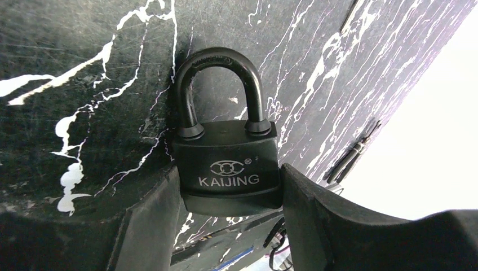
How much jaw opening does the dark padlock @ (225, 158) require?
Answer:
Looks like 5.0 centimetres.
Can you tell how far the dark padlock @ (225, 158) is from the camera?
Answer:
11.7 centimetres, roughly.
